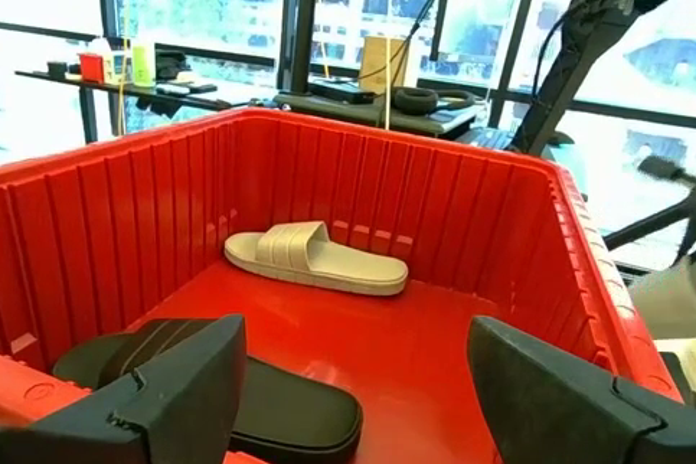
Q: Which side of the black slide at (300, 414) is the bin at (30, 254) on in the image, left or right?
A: left
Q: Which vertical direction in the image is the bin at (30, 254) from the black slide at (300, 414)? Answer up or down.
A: up
